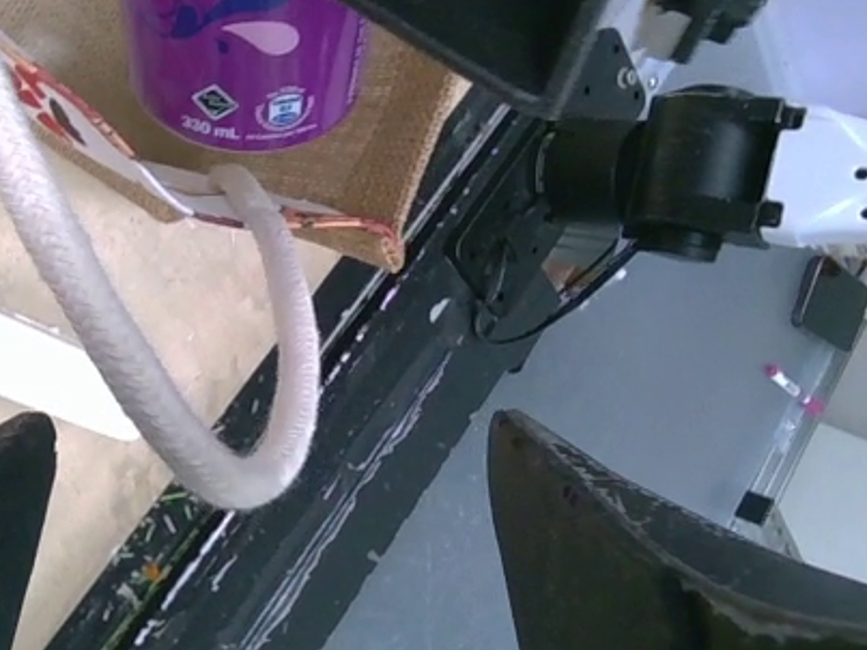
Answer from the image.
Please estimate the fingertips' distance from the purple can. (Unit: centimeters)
approx. 8.9 centimeters
